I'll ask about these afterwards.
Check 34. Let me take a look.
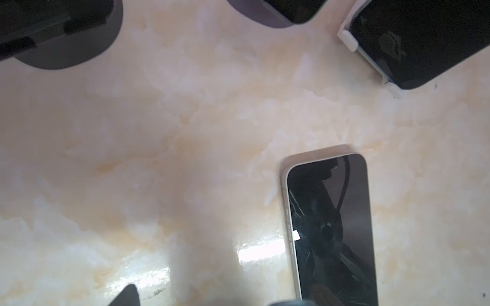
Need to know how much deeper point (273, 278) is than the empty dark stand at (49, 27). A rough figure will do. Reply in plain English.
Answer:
In this image, point (273, 278) is behind the empty dark stand at (49, 27) by roughly 8 centimetres.
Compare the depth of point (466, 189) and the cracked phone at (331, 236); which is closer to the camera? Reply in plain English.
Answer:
Comparing point (466, 189) and the cracked phone at (331, 236), the smaller distance from the camera belongs to the cracked phone at (331, 236).
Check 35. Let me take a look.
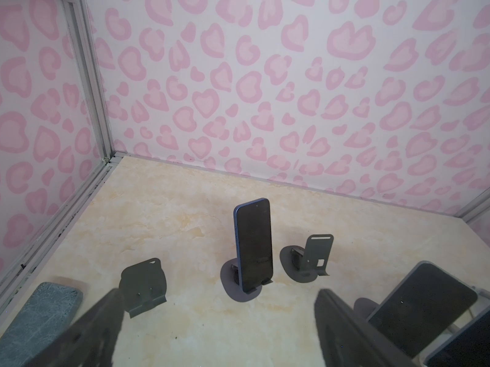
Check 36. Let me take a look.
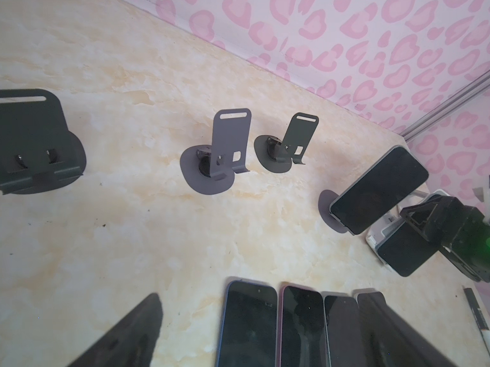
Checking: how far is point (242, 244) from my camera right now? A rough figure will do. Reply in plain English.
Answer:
Relative to the camera, point (242, 244) sits at a depth of 31 centimetres.
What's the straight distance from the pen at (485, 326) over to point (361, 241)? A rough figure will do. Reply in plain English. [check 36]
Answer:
The direct distance between the pen at (485, 326) and point (361, 241) works out to 36 centimetres.
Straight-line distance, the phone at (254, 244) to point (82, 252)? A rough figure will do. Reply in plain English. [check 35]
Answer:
The distance from the phone at (254, 244) to point (82, 252) is 34 centimetres.
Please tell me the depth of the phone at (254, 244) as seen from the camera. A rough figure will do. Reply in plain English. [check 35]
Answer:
The distance between the lens and the phone at (254, 244) is 35 centimetres.
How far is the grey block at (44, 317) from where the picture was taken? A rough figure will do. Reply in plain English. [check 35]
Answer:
Relative to the camera, the grey block at (44, 317) sits at a depth of 26 centimetres.
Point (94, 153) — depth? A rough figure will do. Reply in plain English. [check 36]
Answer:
From the lens, point (94, 153) is about 28 centimetres away.
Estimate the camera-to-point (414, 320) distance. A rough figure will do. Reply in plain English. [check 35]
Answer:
The camera sees point (414, 320) at a depth of 36 centimetres.
